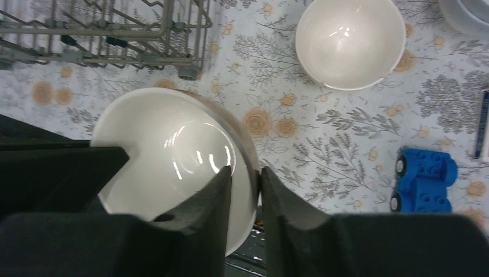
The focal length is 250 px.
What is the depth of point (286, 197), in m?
0.095
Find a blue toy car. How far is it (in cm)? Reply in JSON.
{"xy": [427, 169], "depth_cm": 30.0}
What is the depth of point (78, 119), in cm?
39.5
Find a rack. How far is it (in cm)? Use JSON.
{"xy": [60, 19], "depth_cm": 40.1}
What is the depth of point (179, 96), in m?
0.140
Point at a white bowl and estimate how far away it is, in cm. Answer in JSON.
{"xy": [350, 34], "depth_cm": 32.3}
